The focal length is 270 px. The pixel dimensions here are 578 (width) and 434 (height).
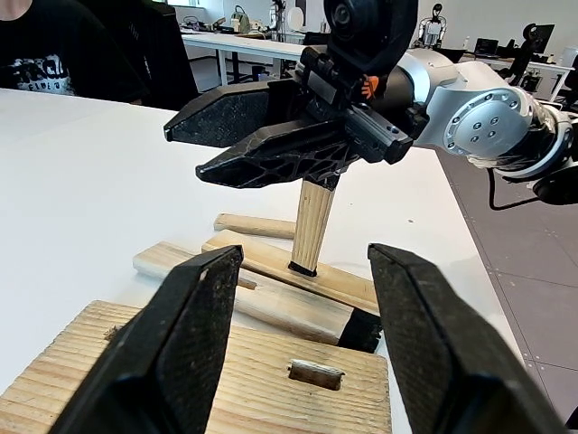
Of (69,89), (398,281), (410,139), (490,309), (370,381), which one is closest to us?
(398,281)

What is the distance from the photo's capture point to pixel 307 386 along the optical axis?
0.18m

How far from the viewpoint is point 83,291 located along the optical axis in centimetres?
24.8

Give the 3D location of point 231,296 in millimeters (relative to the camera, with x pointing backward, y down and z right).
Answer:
(-93, 21, -22)

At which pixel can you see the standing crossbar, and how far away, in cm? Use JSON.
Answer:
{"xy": [312, 225], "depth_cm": 23.8}

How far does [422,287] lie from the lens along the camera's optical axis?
0.217 feet

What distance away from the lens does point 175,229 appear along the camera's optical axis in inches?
12.96

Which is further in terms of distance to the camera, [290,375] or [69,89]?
[69,89]

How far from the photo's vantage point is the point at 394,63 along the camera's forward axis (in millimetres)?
143

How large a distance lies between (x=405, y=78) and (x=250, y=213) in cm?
24.1

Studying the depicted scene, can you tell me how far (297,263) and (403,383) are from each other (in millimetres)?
196

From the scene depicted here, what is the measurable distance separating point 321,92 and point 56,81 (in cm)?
100.7

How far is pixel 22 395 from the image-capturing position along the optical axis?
159 millimetres

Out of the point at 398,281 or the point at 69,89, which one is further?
the point at 69,89

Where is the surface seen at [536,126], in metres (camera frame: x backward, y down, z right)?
(-0.220, -0.088, 0.193)

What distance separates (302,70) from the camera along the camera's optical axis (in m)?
0.16

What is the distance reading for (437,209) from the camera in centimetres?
42.7

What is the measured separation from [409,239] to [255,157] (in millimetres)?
287
